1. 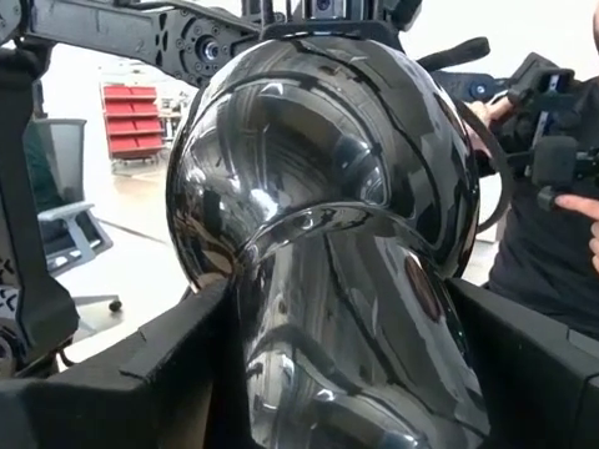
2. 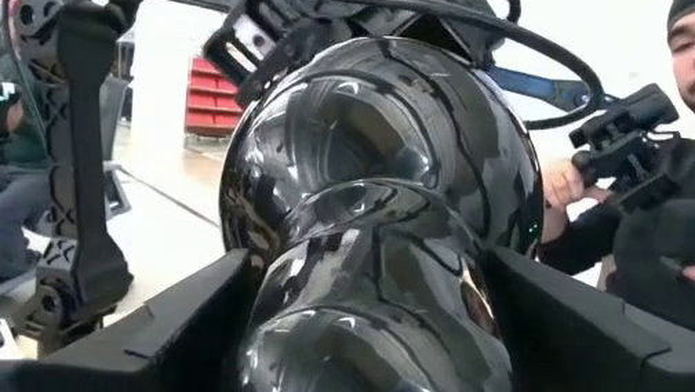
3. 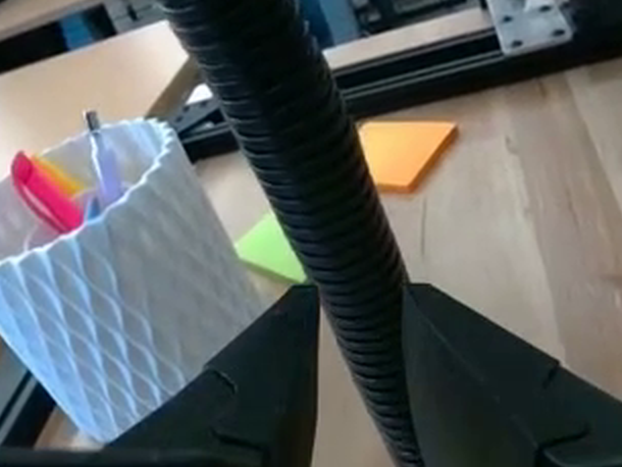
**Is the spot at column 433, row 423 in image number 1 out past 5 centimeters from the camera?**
Yes

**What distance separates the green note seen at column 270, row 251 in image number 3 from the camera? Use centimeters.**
41.5 centimeters

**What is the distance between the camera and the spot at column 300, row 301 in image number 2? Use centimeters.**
7.8 centimeters

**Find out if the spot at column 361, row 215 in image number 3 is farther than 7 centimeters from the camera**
Yes

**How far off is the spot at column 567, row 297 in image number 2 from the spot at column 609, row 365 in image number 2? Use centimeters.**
1.5 centimeters

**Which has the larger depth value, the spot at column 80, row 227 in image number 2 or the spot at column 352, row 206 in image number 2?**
The spot at column 80, row 227 in image number 2

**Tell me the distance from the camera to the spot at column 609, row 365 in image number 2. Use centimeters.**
6.6 centimeters

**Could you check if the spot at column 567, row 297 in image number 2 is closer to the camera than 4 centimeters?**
No

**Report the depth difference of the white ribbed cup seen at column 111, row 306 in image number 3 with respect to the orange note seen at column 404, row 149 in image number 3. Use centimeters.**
-17.8 centimeters

